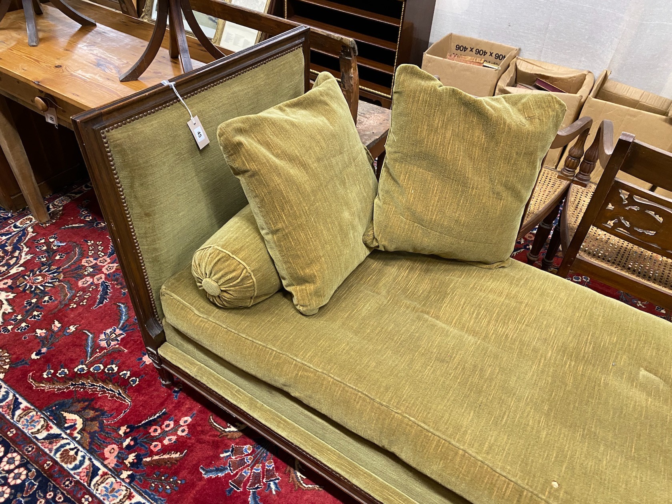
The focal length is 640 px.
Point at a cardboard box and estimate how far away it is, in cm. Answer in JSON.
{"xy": [555, 78], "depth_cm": 268.6}
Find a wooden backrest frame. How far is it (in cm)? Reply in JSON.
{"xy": [112, 183], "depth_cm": 135.7}
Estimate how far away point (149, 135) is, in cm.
137.4
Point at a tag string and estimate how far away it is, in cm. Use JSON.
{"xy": [180, 97], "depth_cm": 142.8}
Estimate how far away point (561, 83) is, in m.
2.685
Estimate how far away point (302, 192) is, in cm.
143.2
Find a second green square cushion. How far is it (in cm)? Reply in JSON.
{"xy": [306, 187], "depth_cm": 144.1}
